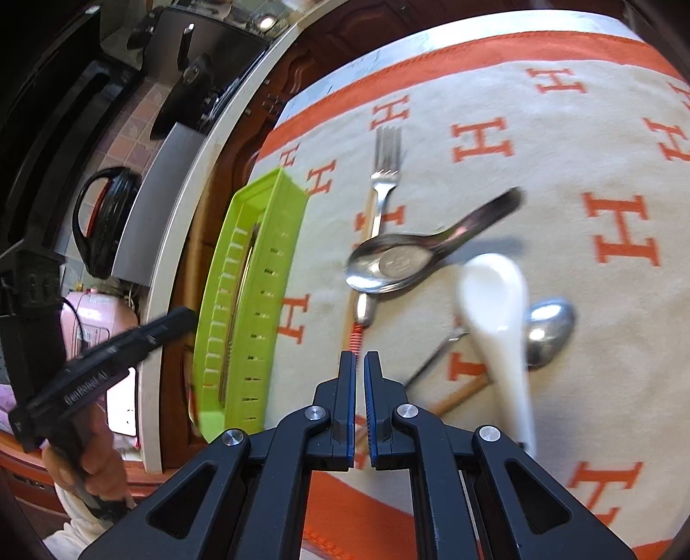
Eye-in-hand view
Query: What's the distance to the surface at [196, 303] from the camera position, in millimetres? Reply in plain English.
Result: Relative to the camera, the surface at [196, 303] sits at a depth of 442 millimetres.
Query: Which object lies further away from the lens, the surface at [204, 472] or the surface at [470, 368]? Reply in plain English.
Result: Out of the surface at [204, 472] and the surface at [470, 368], the one further from the camera is the surface at [470, 368].
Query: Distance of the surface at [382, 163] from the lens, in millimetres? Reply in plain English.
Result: The depth of the surface at [382, 163] is 212 millimetres.
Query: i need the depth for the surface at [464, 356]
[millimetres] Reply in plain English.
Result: In camera coordinates, the surface at [464, 356] has a depth of 139 millimetres.
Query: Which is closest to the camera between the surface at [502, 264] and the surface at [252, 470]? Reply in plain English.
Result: Checking the surface at [502, 264] against the surface at [252, 470], the one with less depth is the surface at [252, 470].
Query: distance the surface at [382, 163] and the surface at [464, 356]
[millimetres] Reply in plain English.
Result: The segment joining the surface at [382, 163] and the surface at [464, 356] has a length of 171 millimetres.
